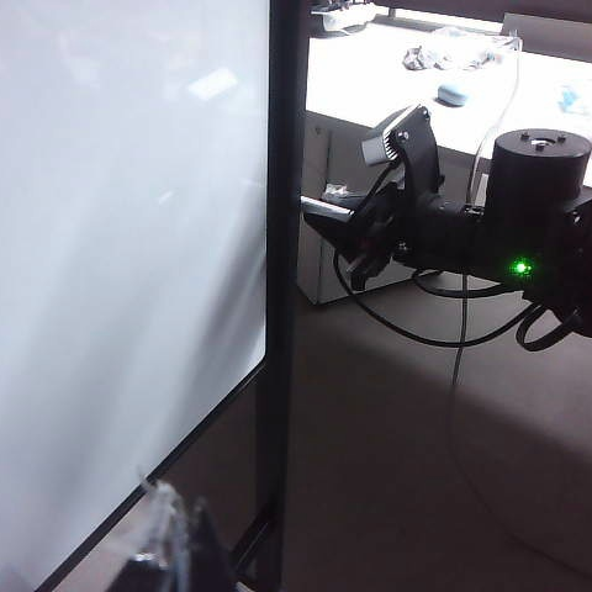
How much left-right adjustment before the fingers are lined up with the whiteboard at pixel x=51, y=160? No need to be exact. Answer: 9 cm to the left
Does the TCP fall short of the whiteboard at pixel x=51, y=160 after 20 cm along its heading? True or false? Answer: true
